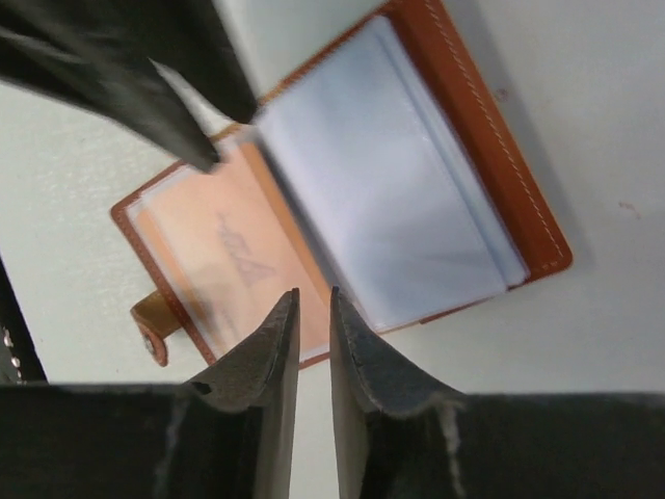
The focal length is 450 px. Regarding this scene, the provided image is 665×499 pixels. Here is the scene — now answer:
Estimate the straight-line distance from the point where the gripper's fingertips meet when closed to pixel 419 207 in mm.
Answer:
51

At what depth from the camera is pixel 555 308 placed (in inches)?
6.64

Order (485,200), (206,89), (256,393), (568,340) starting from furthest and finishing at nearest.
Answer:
(568,340) > (485,200) > (206,89) > (256,393)

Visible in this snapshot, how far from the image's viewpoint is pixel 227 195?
18.2 centimetres

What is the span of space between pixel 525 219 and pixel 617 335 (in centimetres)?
5.9

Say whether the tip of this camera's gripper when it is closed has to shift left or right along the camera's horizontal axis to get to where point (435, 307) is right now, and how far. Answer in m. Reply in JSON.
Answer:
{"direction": "right", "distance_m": 0.046}

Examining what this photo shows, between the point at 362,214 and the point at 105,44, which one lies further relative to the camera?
the point at 362,214

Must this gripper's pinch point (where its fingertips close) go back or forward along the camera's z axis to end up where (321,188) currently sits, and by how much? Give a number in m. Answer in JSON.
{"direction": "forward", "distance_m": 0.027}

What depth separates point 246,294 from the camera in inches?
7.63

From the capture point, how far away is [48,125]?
0.20 meters

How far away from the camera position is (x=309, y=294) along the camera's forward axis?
0.18 metres

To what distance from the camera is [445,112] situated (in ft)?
0.49

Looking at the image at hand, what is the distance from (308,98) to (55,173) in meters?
0.13

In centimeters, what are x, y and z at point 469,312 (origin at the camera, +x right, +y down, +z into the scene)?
(5.3, 2.5, 17.7)

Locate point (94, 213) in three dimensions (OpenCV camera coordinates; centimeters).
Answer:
(-11.2, -1.7, 20.6)

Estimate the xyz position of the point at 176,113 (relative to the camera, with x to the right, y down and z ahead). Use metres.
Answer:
(-0.033, -0.029, 0.094)

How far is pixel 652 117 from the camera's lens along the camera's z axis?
0.478ft

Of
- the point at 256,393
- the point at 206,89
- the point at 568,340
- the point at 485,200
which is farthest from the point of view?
the point at 568,340

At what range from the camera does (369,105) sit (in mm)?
154

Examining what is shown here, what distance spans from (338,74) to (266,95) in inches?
1.24

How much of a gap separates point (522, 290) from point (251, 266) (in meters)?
0.11

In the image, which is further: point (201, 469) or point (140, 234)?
point (140, 234)

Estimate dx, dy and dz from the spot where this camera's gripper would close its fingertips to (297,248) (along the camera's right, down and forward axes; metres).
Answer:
(-0.008, -0.017, 0.033)

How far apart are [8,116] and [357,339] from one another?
204 mm

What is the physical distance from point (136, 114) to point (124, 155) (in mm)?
106

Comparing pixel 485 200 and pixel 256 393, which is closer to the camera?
pixel 256 393

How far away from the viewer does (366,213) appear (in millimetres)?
173
